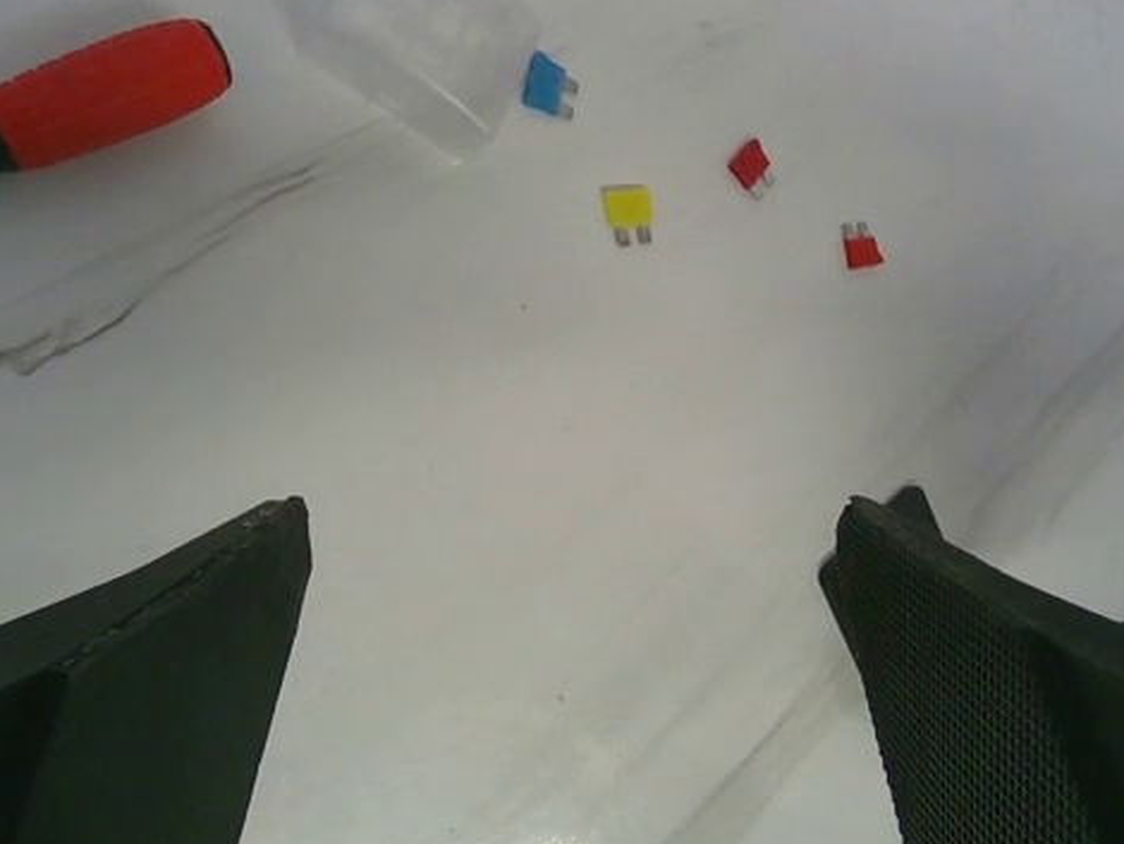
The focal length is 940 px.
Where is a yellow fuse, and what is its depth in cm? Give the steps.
Location: (627, 204)
Endpoints: (628, 185), (628, 245)
Size in pixels = 245 - 185 = 60 px
Real size: about 2.1 cm
Depth = focal length * real size / size in pixels = 940 * 2.1 / 60 = 32.9 cm
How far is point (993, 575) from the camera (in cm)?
10.3
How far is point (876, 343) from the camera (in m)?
0.393
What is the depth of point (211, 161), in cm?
24.9
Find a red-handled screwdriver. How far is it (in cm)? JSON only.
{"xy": [144, 77], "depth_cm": 22.3}
